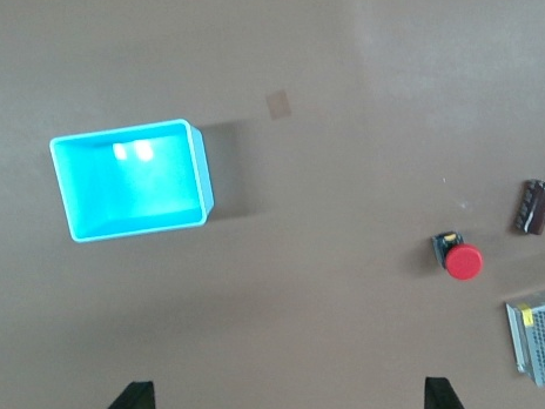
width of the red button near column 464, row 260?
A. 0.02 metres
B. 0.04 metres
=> B
